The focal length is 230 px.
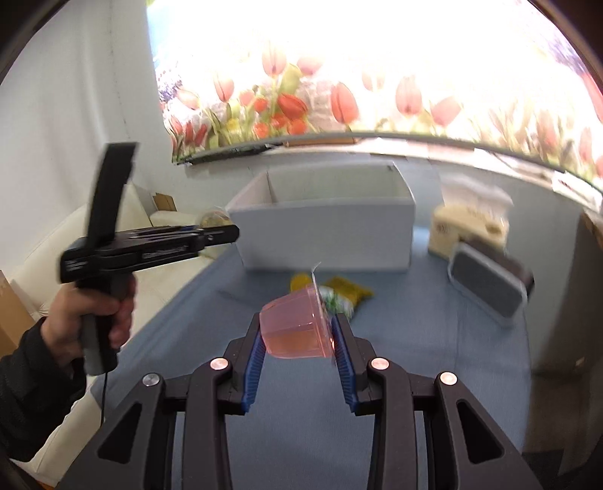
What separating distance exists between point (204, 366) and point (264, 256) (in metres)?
0.317

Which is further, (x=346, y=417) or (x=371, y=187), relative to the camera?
(x=371, y=187)

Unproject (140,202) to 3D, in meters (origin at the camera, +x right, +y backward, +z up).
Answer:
(-0.951, -1.141, 0.353)

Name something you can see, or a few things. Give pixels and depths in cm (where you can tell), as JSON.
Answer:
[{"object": "grey speaker", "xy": [490, 286], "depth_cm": 23.0}, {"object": "pink jelly cup", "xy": [296, 328], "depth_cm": 10.8}, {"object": "yellow-green snack packet", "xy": [347, 292], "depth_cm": 31.1}, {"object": "white box", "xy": [328, 230], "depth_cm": 33.1}, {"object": "tissue box", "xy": [463, 225], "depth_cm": 28.9}, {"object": "orange jelly cup", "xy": [300, 281]}]

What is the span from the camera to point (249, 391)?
0.071 metres

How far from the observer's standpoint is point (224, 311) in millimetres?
340

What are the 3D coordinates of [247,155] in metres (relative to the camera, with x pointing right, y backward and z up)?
(-0.159, -0.677, 0.335)

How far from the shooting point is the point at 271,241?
1.198ft

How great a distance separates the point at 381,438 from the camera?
4.4 centimetres

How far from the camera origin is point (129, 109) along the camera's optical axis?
828 mm

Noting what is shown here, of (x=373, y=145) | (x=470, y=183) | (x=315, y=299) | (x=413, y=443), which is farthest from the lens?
(x=373, y=145)

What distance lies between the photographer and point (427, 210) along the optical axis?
0.489 m

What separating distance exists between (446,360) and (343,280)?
192mm

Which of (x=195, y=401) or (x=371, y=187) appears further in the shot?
(x=371, y=187)

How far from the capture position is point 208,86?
53.0 cm

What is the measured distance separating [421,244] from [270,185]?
35.3 centimetres

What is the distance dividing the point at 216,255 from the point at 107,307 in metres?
0.844

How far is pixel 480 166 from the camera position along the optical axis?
0.365 meters
